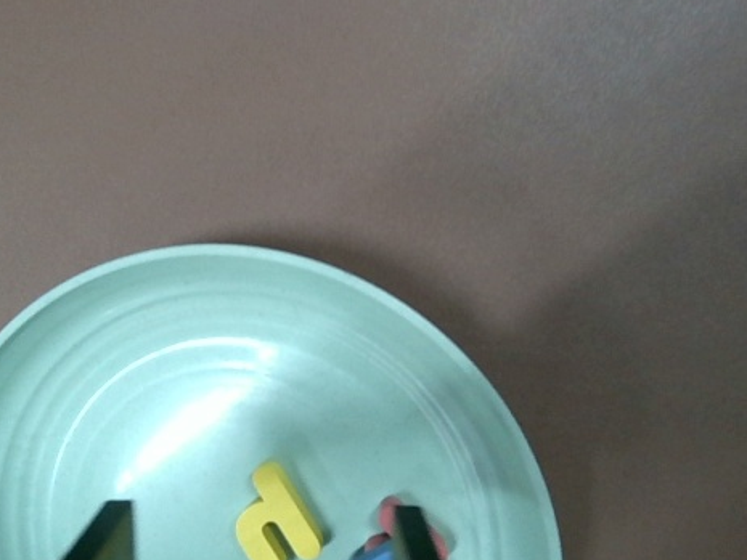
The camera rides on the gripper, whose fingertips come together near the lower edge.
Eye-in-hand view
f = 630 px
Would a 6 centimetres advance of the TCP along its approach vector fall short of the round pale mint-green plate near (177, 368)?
no
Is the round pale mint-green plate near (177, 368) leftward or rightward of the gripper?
left
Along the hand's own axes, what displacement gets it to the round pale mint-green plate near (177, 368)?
left: 3.1 centimetres, up: 4.1 centimetres, forward: 4.7 centimetres
